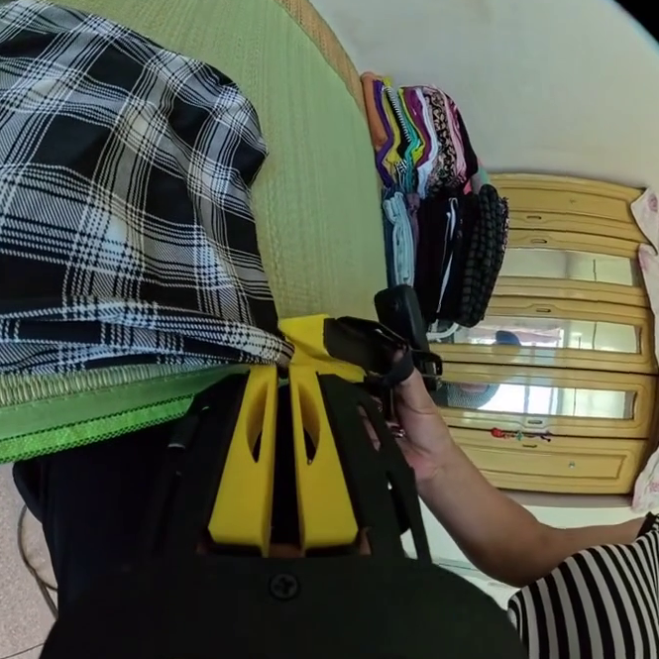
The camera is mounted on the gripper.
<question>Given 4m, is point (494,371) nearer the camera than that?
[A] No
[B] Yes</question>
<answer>[B] Yes</answer>
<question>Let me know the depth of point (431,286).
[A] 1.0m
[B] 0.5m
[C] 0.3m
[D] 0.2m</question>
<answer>[A] 1.0m</answer>
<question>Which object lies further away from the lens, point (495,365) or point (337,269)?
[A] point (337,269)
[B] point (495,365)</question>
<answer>[B] point (495,365)</answer>
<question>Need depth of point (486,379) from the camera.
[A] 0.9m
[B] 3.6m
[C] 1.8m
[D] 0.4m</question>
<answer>[C] 1.8m</answer>
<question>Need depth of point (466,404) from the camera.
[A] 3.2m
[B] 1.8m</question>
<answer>[B] 1.8m</answer>
